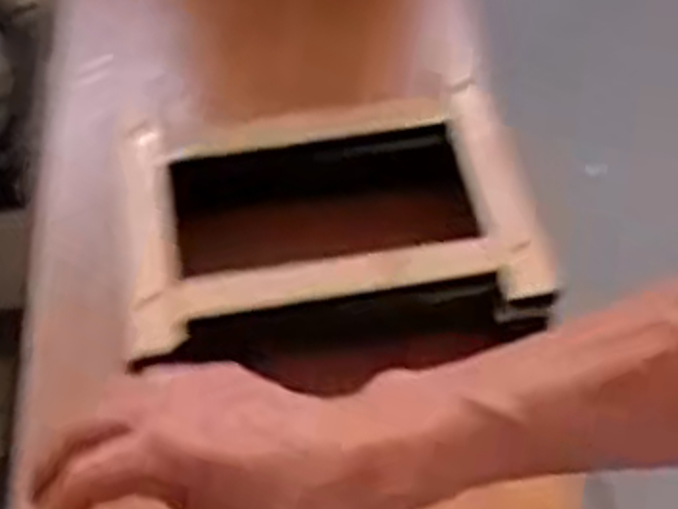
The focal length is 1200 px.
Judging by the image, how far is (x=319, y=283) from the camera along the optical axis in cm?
67.8

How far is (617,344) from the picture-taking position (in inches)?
17.85

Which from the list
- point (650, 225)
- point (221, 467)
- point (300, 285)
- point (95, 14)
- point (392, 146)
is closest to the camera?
point (221, 467)

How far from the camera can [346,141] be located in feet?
2.46

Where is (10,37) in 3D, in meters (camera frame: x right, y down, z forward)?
(-0.428, -0.283, 1.554)

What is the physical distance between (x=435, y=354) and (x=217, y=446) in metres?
0.25

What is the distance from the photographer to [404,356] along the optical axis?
27.25 inches

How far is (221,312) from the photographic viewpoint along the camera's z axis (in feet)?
2.21

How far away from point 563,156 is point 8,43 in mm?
978

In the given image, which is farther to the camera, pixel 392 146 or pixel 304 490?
pixel 392 146

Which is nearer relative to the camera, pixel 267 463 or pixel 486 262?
pixel 267 463

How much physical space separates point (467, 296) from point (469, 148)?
11.4cm

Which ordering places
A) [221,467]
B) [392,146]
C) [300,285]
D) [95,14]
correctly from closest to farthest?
[221,467]
[300,285]
[392,146]
[95,14]

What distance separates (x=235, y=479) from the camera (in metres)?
0.45

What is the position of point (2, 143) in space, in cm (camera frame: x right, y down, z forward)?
(-43.7, -14.5, 155.2)

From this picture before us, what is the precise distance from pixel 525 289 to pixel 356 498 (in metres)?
0.25

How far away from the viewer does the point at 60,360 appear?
2.361ft

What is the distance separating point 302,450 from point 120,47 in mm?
564

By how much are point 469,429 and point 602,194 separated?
167.4 centimetres

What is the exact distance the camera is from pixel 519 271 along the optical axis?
2.236ft

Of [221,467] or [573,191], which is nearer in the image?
[221,467]

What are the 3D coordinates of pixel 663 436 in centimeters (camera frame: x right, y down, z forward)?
(12.6, 7.1, 46.8)

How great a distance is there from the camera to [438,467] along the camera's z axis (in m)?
0.46
